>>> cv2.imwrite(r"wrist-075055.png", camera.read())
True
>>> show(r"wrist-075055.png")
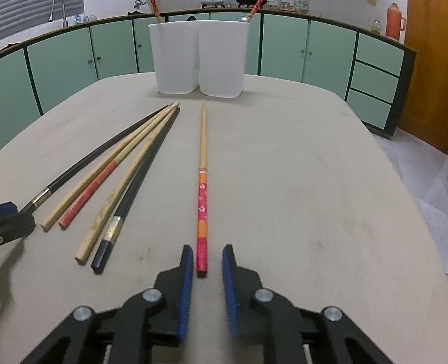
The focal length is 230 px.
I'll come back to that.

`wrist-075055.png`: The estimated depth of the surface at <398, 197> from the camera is 178 millimeters.
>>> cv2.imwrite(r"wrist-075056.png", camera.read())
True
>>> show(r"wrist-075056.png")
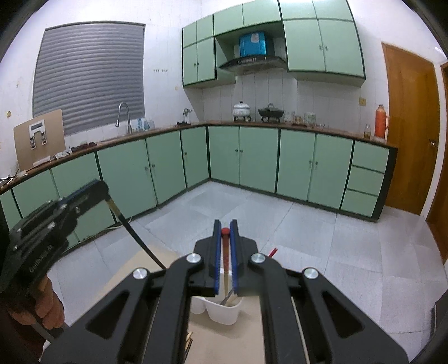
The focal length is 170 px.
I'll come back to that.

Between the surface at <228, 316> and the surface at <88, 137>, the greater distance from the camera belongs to the surface at <88, 137>.
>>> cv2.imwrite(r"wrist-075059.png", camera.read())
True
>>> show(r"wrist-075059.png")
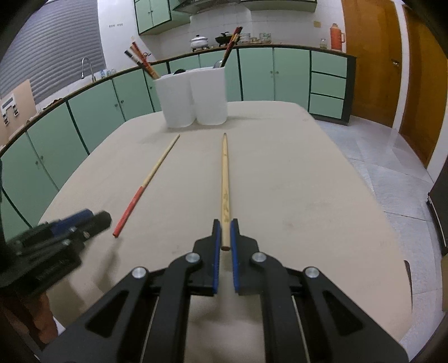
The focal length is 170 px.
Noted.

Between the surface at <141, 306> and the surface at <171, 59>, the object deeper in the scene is the surface at <171, 59>.
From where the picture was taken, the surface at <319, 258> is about 124 millimeters away.
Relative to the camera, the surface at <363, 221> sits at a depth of 140 millimeters.
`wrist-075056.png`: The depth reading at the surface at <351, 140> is 1176 millimeters.
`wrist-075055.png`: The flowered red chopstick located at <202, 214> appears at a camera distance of 146 millimeters.
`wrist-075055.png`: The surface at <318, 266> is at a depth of 124 millimeters.
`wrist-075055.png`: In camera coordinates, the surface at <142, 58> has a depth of 1720 millimeters.
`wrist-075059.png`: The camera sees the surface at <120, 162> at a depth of 291 millimeters.
